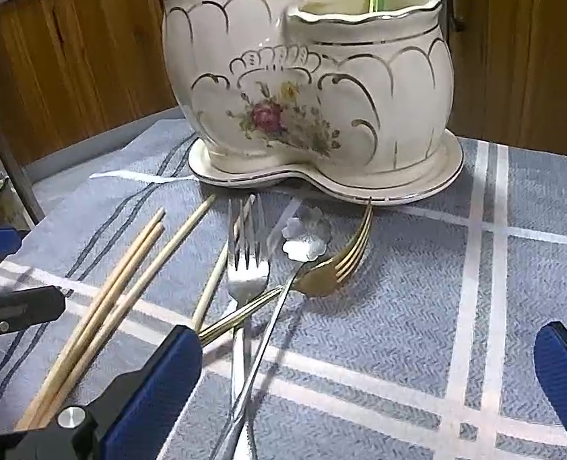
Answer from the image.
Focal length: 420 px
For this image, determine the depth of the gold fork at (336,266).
Roughly 19.3 cm from the viewpoint.

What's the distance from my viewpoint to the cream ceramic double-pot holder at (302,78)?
19.5 cm.

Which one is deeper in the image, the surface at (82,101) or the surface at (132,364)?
The surface at (82,101) is further.

